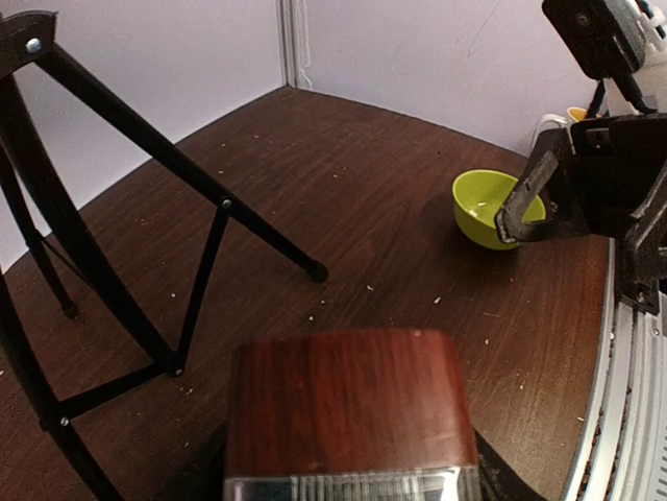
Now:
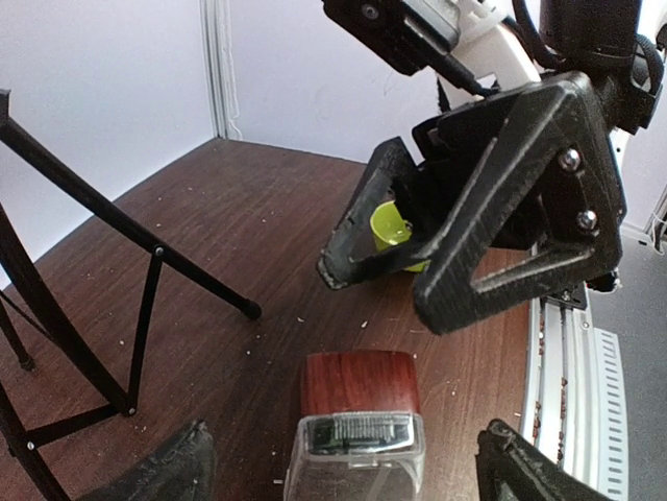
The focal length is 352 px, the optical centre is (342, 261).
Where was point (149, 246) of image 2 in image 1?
[215, 197]
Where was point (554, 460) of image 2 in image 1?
[607, 473]
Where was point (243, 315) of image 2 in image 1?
[308, 277]
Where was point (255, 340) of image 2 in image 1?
[320, 306]
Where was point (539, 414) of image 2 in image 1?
[600, 421]
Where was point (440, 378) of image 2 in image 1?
[510, 369]
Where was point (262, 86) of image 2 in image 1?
[336, 36]
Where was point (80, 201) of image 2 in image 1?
[138, 143]
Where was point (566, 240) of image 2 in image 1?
moved
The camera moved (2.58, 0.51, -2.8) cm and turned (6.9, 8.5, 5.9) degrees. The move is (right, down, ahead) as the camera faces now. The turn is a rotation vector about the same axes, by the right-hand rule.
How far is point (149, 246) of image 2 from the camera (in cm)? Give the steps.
Match in image 1: (215, 197)
Lens distortion: too large to triangulate
Depth ≈ 22.6 cm
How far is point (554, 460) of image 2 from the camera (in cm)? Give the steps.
Match in image 1: (607, 473)
Lens distortion: too large to triangulate
Depth ≈ 24.6 cm
